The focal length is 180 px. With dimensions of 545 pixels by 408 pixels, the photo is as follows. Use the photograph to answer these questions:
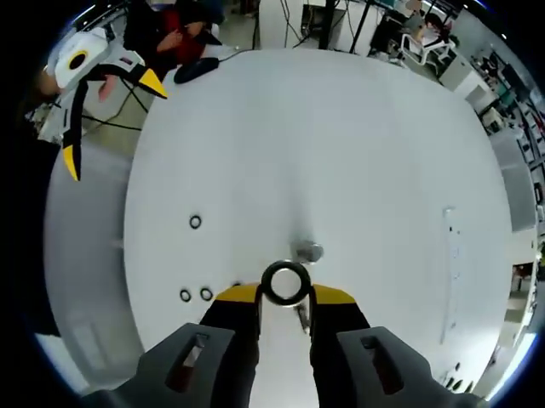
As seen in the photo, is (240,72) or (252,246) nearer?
(252,246)

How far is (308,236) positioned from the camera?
0.220 meters

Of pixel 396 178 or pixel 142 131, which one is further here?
pixel 142 131

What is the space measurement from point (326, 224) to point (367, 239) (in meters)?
0.061

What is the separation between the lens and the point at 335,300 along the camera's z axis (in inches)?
3.26

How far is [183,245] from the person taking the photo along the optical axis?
0.713ft

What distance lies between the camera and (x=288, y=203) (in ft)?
0.754

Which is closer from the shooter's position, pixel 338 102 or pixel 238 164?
pixel 238 164

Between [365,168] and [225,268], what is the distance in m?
0.239

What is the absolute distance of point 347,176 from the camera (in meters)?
0.239

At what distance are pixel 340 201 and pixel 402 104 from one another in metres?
0.297

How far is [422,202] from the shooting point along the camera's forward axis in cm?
23.0

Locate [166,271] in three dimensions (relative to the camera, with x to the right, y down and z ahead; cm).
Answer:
(-15.7, 8.9, 20.8)

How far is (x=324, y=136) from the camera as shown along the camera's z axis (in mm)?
253

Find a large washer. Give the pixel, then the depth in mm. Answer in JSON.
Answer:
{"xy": [283, 283], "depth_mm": 207}

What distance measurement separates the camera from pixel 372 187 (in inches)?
9.26

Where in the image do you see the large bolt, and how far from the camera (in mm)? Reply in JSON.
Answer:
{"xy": [308, 252], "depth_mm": 153}

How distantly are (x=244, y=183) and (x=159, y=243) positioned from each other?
0.502 ft

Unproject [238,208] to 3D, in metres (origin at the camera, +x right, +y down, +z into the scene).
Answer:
(-0.052, 0.001, 0.228)
